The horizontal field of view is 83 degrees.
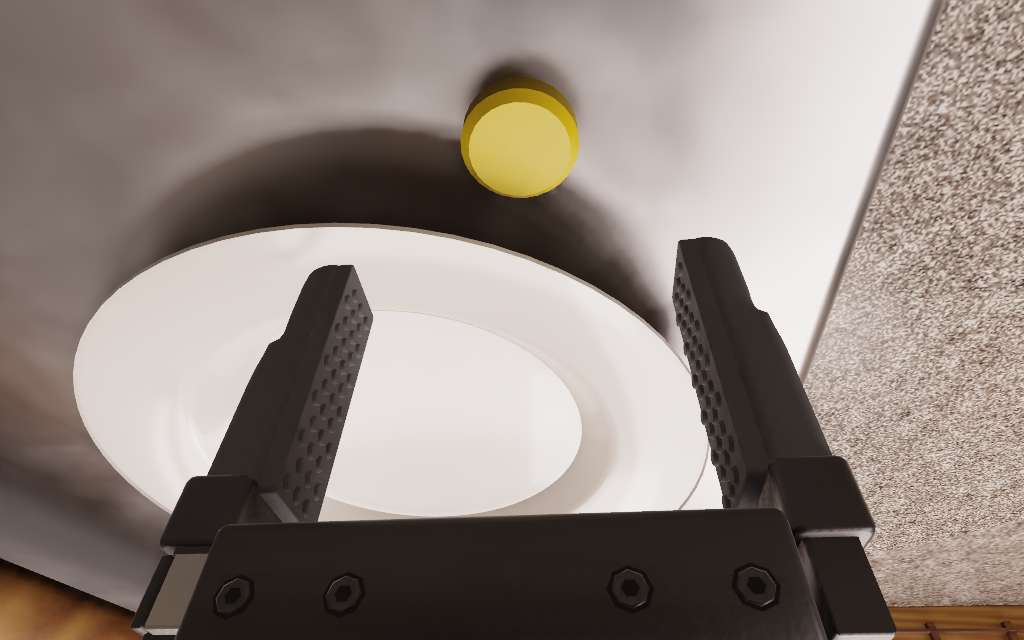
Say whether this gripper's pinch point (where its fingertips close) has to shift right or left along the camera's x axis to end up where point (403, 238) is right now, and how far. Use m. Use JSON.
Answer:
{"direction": "left", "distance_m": 0.035}

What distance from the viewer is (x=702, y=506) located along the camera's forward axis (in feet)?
1.129

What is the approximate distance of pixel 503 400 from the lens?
0.885 feet

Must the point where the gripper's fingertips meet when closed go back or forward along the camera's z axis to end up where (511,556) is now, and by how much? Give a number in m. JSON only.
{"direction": "back", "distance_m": 0.064}

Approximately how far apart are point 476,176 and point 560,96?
3.5cm

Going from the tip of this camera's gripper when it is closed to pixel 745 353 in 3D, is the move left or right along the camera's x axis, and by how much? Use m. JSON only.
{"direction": "right", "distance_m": 0.037}

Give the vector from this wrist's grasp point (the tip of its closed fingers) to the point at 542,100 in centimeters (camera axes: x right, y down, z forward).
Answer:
(0.8, -5.3, 3.6)

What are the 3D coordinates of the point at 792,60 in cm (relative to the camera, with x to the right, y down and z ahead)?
(8.0, -7.4, 16.6)

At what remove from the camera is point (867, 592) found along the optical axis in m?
0.069

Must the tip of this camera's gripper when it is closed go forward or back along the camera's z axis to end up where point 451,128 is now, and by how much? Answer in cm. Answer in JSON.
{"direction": "forward", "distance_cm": 5.2}

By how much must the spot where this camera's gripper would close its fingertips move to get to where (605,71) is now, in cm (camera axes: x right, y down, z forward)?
(2.6, -6.3, 3.9)

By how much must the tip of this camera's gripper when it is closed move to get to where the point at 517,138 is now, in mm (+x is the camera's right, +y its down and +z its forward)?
(1, -45, 42)

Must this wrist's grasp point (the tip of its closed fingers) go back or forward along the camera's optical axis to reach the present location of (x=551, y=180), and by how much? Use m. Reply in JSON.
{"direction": "forward", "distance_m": 0.052}

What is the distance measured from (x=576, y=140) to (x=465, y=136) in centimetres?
3.3

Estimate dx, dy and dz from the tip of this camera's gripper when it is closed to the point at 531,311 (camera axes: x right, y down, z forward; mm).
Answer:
(6, 6, 77)

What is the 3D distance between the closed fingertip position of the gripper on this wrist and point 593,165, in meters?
0.077

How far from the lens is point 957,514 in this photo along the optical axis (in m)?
2.182

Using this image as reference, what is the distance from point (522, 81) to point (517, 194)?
34 mm

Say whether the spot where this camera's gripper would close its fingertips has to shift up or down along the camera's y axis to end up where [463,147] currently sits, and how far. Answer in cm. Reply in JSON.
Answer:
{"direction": "up", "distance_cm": 4.4}

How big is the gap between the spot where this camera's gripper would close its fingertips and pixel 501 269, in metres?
0.062
